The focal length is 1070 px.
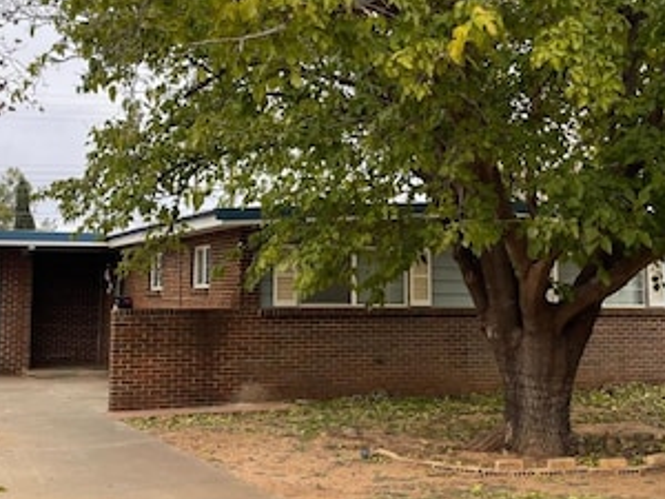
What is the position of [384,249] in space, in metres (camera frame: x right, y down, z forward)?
(0.52, -0.01, 10.73)

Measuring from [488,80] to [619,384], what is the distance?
10456 mm

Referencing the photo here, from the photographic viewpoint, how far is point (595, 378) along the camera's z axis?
17.7m

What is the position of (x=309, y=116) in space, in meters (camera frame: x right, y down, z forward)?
(-0.21, -1.22, 9.74)

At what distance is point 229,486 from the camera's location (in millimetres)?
9080

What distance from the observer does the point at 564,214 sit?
8.13 m

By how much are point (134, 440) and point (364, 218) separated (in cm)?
362

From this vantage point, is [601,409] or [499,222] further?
[601,409]

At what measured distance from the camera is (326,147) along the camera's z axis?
985cm

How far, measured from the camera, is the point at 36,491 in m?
8.86

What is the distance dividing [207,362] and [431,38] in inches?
348

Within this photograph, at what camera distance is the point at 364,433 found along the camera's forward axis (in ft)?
40.3

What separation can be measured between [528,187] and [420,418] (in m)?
5.45

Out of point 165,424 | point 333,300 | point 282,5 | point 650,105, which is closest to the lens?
point 282,5

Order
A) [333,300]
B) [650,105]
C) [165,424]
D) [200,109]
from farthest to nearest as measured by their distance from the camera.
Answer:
[333,300] → [165,424] → [200,109] → [650,105]

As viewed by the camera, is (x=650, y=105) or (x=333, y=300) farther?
(x=333, y=300)

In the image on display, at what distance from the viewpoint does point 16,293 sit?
19.9 m

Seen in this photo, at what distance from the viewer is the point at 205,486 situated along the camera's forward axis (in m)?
9.07

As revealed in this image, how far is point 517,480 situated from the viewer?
9416mm

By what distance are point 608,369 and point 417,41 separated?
12.2 meters

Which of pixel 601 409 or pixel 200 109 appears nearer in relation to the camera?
pixel 200 109

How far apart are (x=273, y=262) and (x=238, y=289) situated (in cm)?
485

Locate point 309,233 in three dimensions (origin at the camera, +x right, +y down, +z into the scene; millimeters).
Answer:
(-238, -164, 11008)
